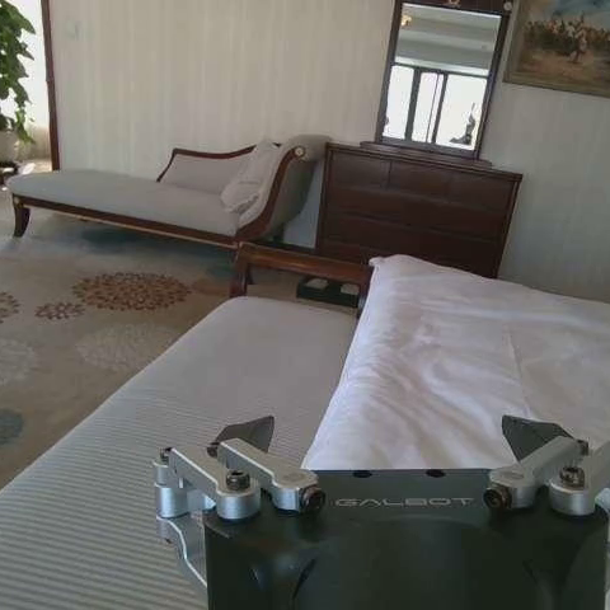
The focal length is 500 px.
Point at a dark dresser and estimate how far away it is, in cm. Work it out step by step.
Position in the image: (437, 209)
Opposite edges: (324, 199), (509, 220)
Apparent size = √((509 - 324)² + (220 - 199)²) = 186 px
Actual size ≈ 112.5 cm
Depth = focal length · actual size / apparent size = 500 · 112.5 / 186 = 302.4 cm
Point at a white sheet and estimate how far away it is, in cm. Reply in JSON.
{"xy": [454, 350], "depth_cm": 104.9}
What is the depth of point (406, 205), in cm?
302.6
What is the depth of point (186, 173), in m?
3.514
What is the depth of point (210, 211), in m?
2.991
